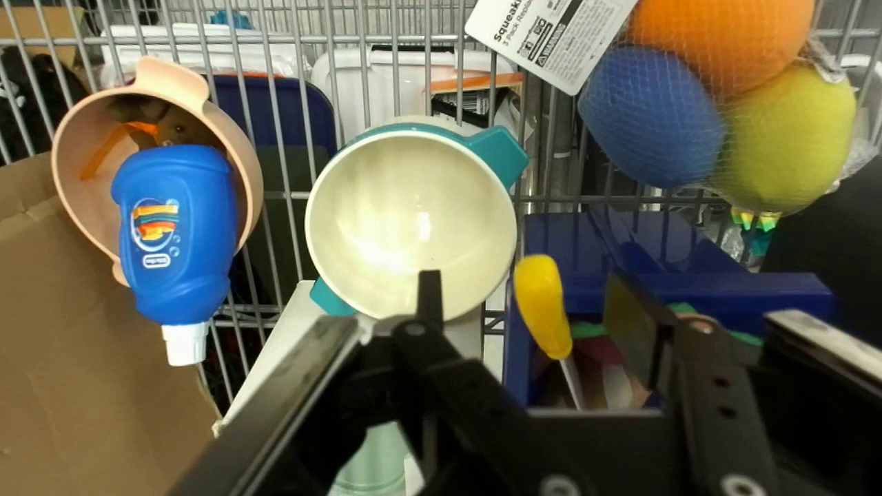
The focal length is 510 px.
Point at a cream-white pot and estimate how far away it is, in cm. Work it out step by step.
Position in the image: (413, 213)
Opposite edges: (305, 214), (517, 228)
Size in pixels = √((517 - 305)² + (228 - 214)²) = 212 px
Physical size ≈ 12.4 cm
Distance from the camera = focal length × physical size / size in pixels = 510 × 12.4 / 212 = 29.8 cm
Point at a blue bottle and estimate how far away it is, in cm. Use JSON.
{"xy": [180, 235], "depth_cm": 28.0}
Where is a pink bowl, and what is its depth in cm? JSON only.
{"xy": [76, 180], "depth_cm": 31.1}
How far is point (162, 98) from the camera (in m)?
0.274
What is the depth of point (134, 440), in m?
0.370
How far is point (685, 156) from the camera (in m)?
0.266
